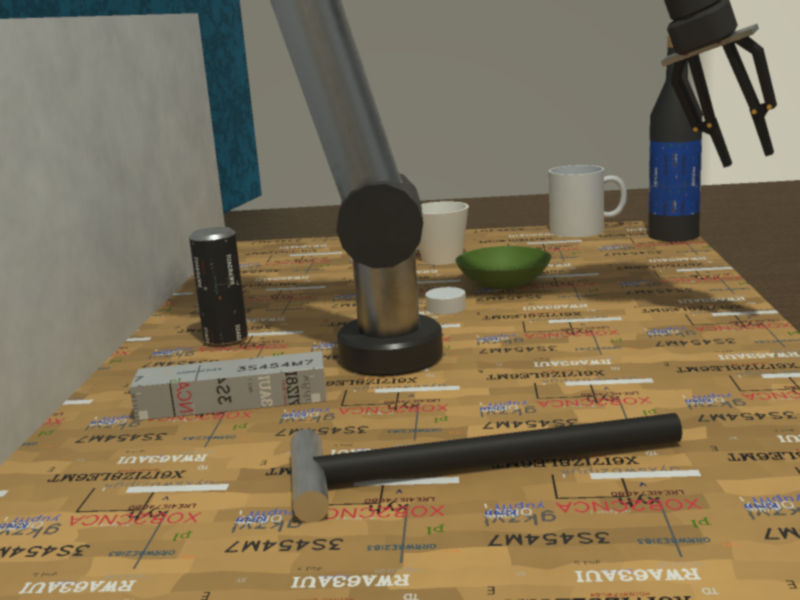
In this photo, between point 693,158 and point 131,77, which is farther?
point 693,158

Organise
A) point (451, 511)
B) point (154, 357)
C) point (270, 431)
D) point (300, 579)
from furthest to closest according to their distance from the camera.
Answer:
point (154, 357) → point (270, 431) → point (451, 511) → point (300, 579)

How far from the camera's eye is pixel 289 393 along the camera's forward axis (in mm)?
908

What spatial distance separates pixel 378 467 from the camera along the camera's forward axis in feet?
2.430

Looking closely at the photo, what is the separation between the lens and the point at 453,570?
2.056 feet

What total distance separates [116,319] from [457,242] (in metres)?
0.507

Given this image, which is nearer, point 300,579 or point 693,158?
point 300,579

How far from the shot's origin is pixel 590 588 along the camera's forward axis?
1.960 ft

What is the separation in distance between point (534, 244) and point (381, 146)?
57.2 cm

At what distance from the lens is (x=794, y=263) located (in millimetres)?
3887

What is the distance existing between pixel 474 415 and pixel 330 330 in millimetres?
310

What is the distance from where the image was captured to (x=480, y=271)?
1.203m

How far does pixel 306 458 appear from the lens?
2.435 feet

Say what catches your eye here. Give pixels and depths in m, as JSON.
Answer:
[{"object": "can", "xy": [218, 286], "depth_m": 1.066}, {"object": "hammer", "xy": [460, 454], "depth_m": 0.748}]

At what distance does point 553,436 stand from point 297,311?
0.523m

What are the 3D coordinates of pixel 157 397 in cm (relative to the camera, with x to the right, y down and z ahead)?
(-23.4, 9.4, 89.6)

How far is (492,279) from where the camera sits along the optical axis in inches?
47.46

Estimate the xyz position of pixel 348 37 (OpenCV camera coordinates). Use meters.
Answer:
(-0.050, -0.255, 0.902)
